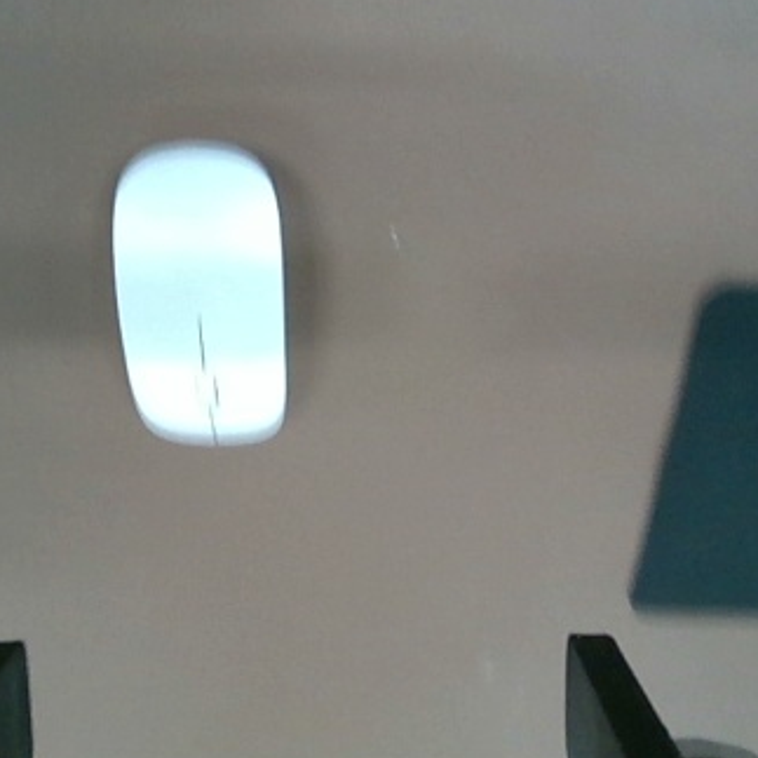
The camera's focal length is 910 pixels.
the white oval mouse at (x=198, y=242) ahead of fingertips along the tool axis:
6.3 in
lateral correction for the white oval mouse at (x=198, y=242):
left
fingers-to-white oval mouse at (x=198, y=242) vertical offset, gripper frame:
2.8 in up
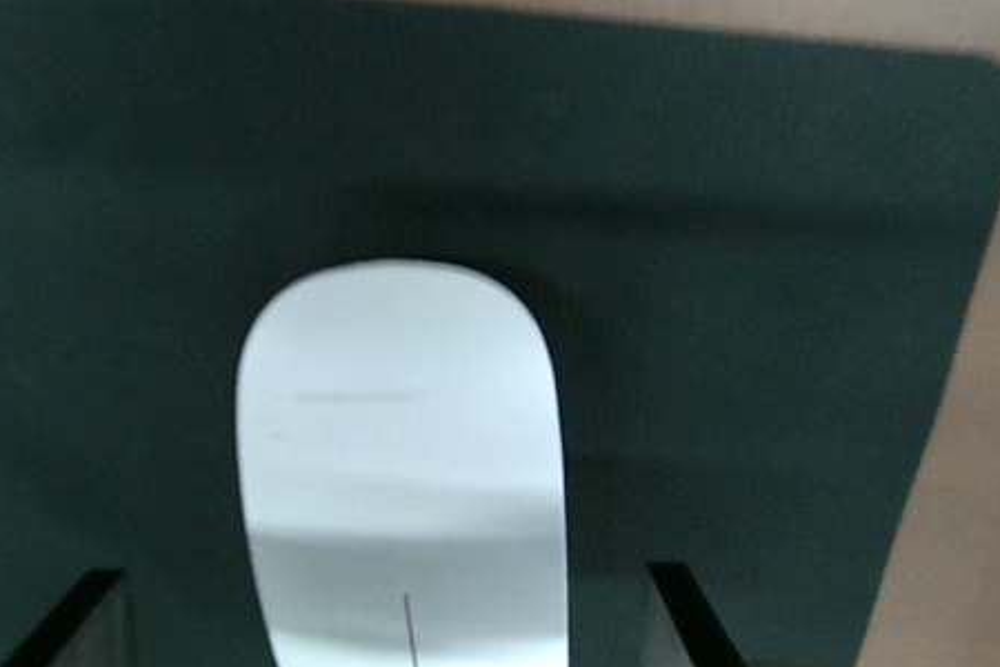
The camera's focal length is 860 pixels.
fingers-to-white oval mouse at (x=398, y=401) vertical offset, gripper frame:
1.5 in up
